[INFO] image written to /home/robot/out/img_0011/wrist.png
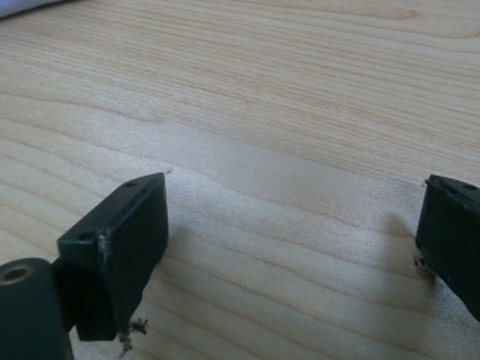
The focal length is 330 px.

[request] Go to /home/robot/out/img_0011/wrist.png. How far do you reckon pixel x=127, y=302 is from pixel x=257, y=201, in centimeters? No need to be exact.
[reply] about 5 cm
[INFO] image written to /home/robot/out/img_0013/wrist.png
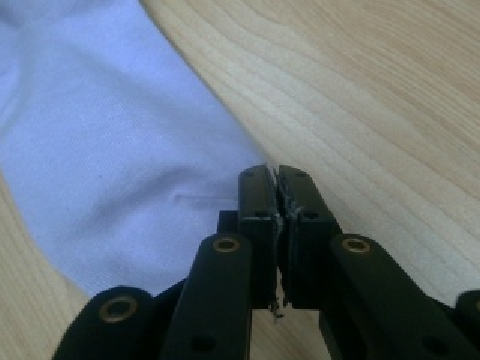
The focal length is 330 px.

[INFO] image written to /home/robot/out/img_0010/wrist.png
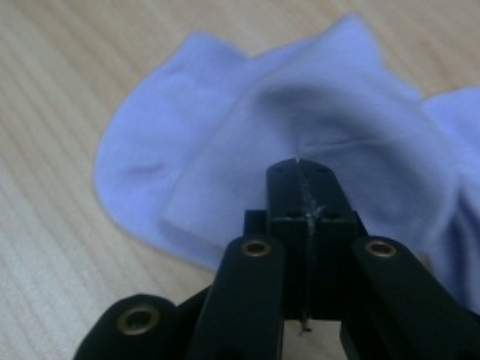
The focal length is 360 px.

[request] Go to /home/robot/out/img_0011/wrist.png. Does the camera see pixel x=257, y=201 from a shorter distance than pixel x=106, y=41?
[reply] yes
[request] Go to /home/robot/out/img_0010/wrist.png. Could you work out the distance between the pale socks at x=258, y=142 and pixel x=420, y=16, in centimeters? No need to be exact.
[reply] about 11 cm
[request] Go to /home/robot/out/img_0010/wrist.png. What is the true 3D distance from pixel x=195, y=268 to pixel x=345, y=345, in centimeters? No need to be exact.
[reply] about 5 cm
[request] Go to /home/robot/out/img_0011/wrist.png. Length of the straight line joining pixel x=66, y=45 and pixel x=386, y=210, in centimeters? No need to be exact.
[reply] about 15 cm
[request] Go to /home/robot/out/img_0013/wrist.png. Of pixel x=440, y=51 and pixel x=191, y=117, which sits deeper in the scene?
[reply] pixel x=440, y=51
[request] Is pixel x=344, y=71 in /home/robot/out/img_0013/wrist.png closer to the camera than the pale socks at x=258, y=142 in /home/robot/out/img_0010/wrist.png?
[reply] no
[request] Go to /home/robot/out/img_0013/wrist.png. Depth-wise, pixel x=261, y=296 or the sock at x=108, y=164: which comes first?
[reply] pixel x=261, y=296
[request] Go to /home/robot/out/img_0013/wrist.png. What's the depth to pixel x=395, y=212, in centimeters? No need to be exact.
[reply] about 12 cm
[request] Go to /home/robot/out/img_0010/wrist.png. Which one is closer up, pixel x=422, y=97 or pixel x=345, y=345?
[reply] pixel x=345, y=345
